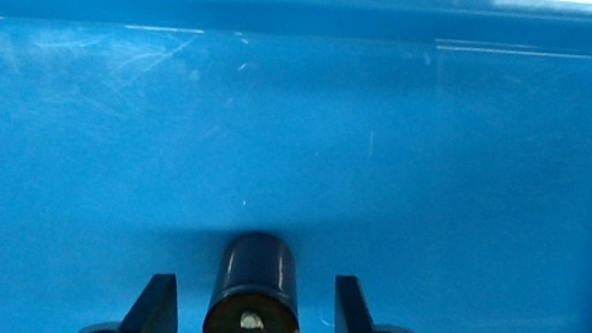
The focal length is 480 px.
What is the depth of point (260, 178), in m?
0.184
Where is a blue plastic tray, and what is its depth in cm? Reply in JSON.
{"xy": [450, 134], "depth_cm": 18.1}
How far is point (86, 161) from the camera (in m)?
0.182
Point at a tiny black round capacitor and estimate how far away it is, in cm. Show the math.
Location: (251, 325)
Opposite edges: (208, 307), (297, 301)
Apparent size = √((297 - 208)² + (307 - 301)²) = 89 px
True size ≈ 2.7 cm
Depth = focal length × true size / apparent size = 480 × 2.7 / 89 = 14.6 cm
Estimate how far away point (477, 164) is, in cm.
18.4
